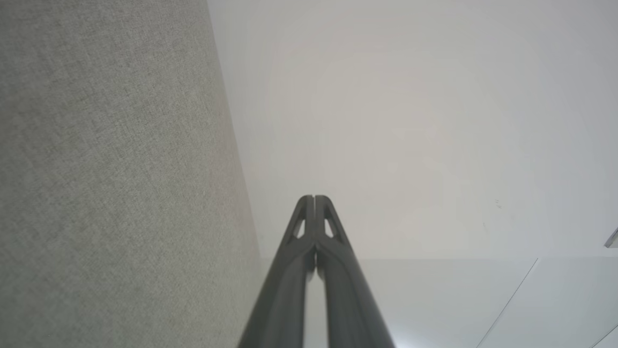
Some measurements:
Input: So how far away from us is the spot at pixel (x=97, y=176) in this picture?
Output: 15.2 cm
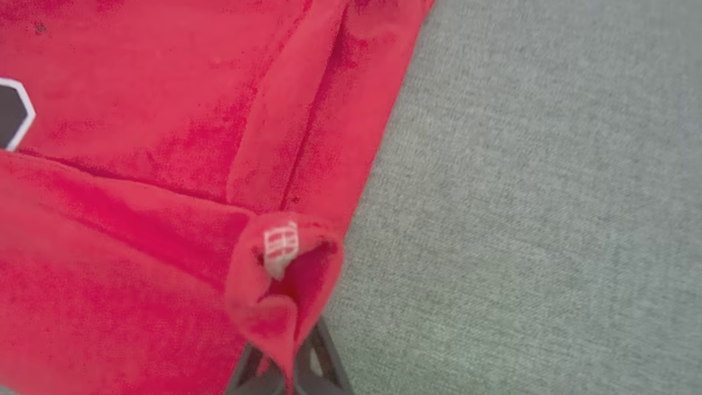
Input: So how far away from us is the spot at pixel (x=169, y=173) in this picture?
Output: 14.0 cm
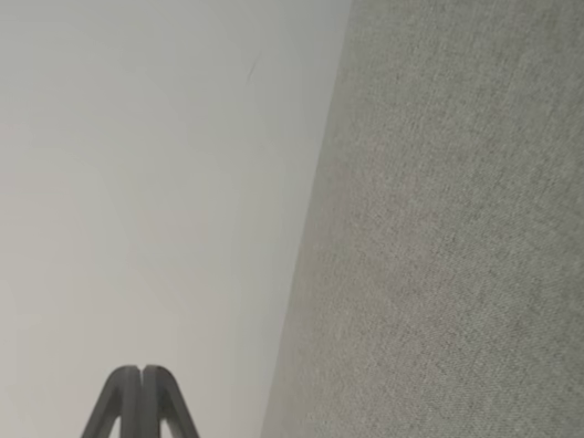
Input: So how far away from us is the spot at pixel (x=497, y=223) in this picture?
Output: 20.5 cm
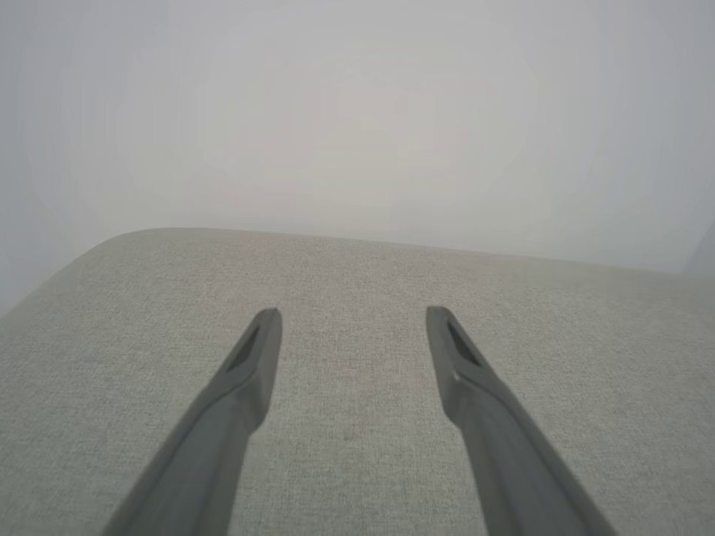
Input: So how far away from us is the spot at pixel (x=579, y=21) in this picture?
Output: 49.2 cm
